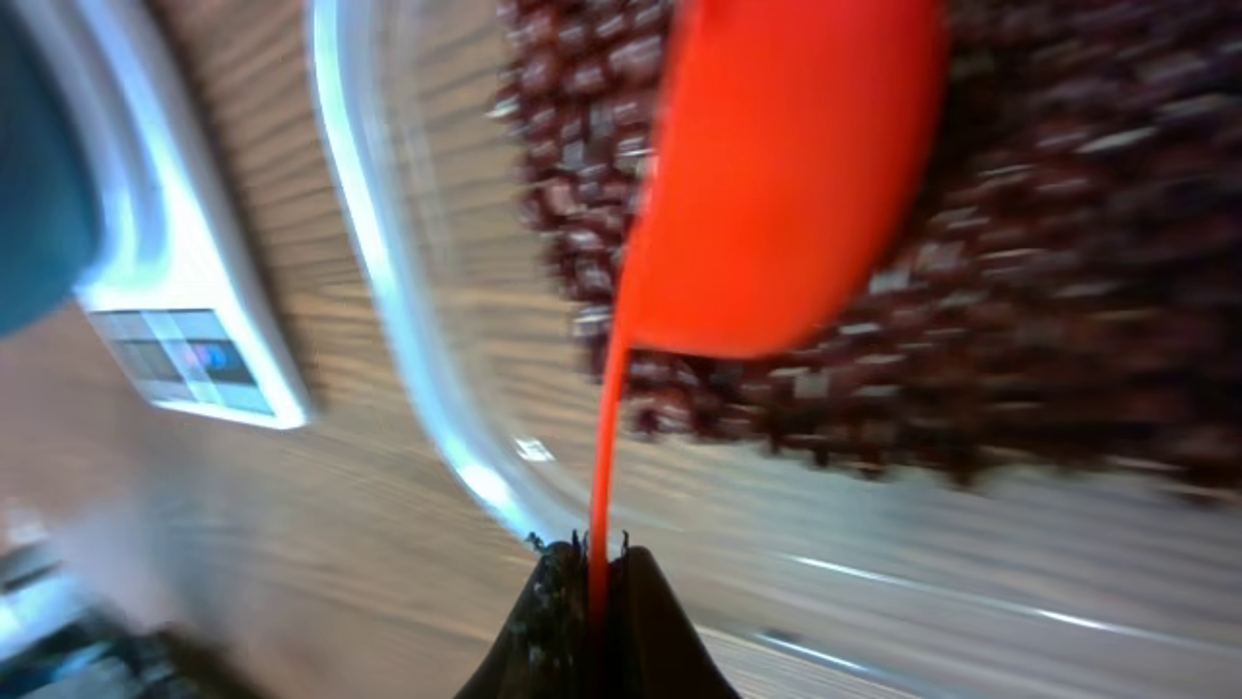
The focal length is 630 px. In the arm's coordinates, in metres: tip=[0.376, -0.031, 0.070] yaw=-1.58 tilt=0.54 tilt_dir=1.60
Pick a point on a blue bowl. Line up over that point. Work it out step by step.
Blue bowl: at (49, 212)
Going straight down, the gripper lands at: (780, 369)
Error right in the image ≈ -0.244 m
Error up in the image ≈ 0.020 m
Image right, in the arm's axes = (cos(yaw), sin(yaw)) = (cos(-1.58), sin(-1.58)) = (-0.009, -1.000)
Image up, in the arm's axes = (-sin(yaw), cos(yaw)) = (1.000, -0.009)
Move = error right * image right + error up * image up = -0.244 * (-0.009, -1.000) + 0.020 * (1.000, -0.009) = (0.022, 0.244) m
Target = tip + move = (0.376, -0.031) + (0.022, 0.244) = (0.398, 0.213) m
Length of the move = sqrt(0.022^2 + 0.244^2) = 0.245 m
Lined up to begin with (within 0.02 m)? 0.245 >= 0.02, so no
